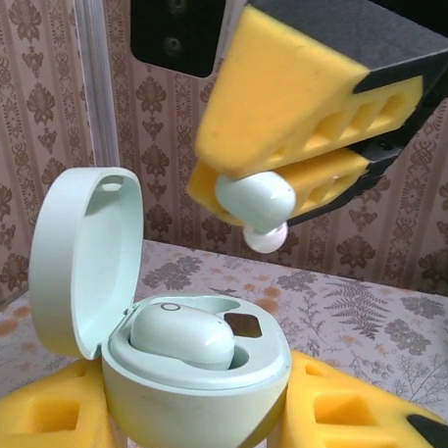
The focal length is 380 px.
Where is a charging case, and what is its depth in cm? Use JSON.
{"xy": [189, 414], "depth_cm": 6.9}
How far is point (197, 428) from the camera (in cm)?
7.0
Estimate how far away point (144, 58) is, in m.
0.177
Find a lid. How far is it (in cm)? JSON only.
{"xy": [82, 301], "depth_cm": 9.3}
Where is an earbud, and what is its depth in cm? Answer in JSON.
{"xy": [191, 335], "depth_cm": 7.6}
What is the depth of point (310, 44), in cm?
8.6
